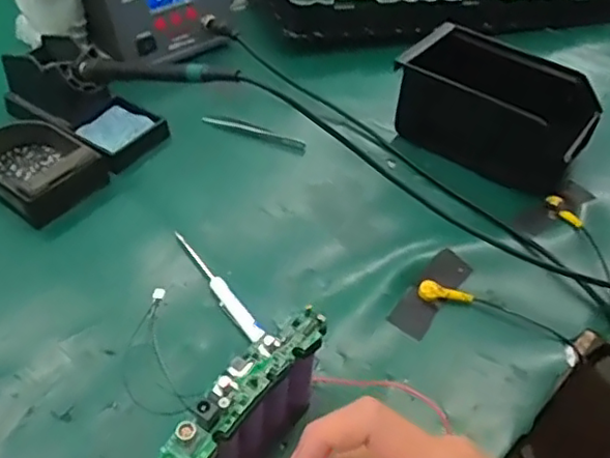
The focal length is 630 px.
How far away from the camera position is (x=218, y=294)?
473 millimetres

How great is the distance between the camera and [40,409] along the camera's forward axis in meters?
0.408

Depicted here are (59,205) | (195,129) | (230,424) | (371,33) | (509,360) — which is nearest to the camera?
(230,424)

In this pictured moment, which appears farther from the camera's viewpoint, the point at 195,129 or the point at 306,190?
the point at 195,129

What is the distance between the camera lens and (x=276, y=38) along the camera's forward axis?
697 millimetres

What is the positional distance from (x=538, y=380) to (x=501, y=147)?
0.205 meters

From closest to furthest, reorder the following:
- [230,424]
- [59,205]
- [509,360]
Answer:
1. [230,424]
2. [509,360]
3. [59,205]

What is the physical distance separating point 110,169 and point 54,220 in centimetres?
7.0

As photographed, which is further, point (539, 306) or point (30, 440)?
point (539, 306)

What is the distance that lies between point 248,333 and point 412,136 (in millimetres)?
257

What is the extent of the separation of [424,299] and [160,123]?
11.67 inches

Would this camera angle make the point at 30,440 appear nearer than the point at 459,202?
Yes

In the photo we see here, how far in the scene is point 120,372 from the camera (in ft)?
1.413

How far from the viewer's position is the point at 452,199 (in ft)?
1.808

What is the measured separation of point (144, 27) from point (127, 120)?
113 millimetres

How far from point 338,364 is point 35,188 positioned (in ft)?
0.895

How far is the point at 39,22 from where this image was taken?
660 mm

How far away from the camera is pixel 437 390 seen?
0.433 m

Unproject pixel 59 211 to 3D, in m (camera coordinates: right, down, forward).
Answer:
(-0.201, -0.014, 0.520)

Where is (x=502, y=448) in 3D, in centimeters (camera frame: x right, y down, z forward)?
(12.5, 13.8, 39.9)

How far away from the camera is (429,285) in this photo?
1.569ft

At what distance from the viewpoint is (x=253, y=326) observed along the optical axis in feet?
1.465

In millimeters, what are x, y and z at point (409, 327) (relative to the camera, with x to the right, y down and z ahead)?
(77, 73, 466)
